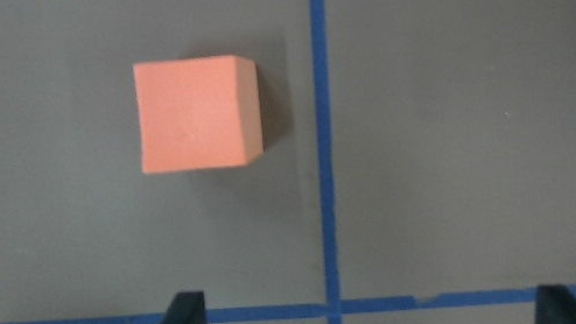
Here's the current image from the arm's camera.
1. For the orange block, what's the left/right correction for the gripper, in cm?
left: 8.4
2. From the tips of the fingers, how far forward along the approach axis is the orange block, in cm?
14.6
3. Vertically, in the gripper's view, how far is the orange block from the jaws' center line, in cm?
up: 4.4
